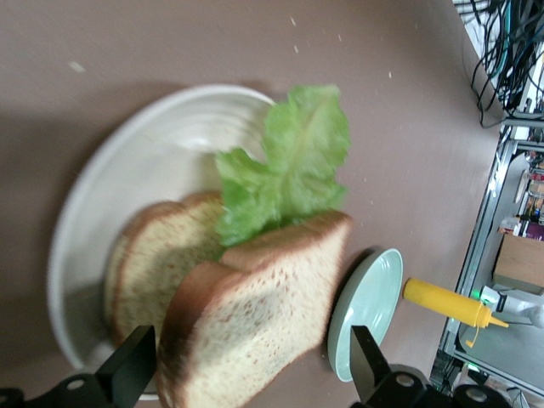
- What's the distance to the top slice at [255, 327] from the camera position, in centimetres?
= 17.3
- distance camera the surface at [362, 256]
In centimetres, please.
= 46.4
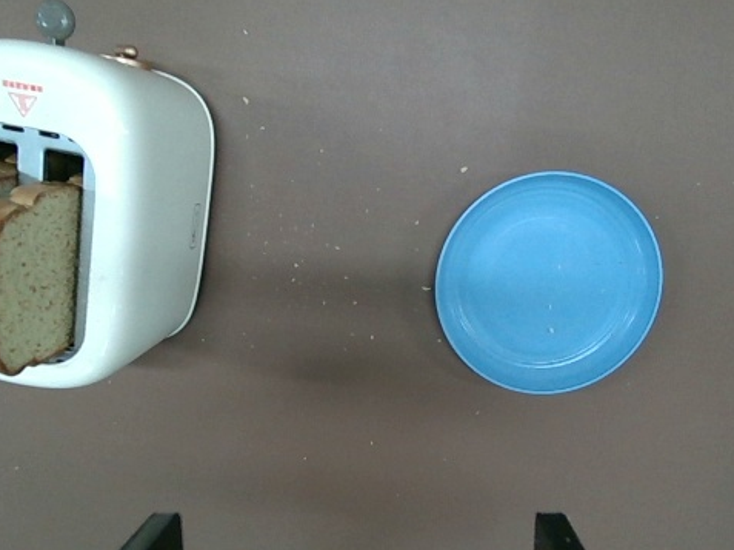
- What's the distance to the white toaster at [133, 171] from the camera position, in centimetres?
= 38.5
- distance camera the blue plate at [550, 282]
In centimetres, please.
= 53.0
